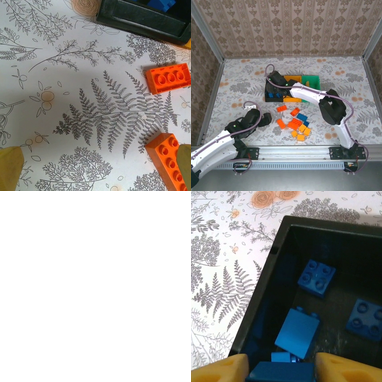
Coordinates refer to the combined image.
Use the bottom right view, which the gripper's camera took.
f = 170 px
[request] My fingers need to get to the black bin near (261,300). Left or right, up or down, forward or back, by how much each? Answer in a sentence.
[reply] The end effector reaches the black bin near (261,300) with its fingertips after moving 15mm to the left, 9mm up and 55mm forward.
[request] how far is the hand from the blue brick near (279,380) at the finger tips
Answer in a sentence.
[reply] The gap from the gripper tips to the blue brick near (279,380) is around 18mm.
